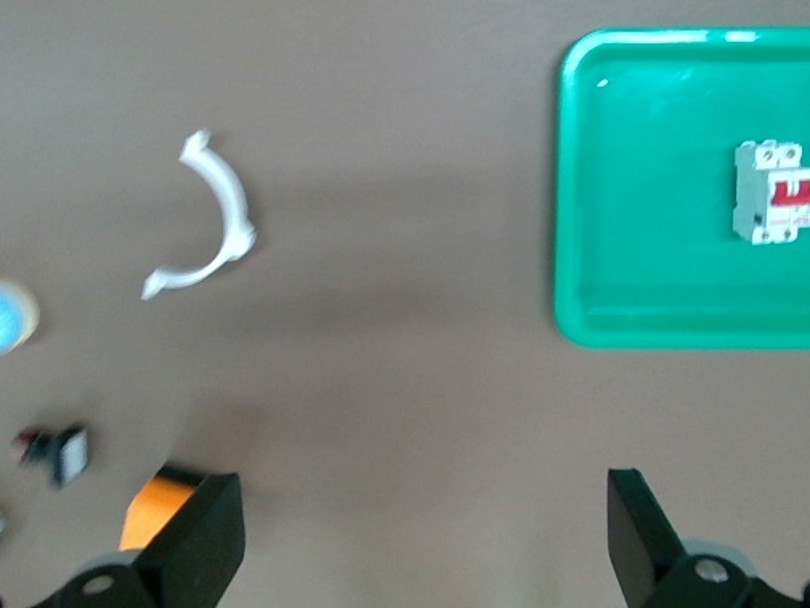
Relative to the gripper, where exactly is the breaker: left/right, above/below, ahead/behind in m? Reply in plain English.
I can touch the breaker with my fingertips by moving 0.247 m right, 0.074 m up and 0.308 m forward.
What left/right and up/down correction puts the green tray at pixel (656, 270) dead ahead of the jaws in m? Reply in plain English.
Along its own axes, the gripper should go toward the green tray by 0.184 m right and 0.002 m up.
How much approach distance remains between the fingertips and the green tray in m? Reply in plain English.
Looking down the gripper's axis, the fingertips are behind the green tray by 0.389 m.
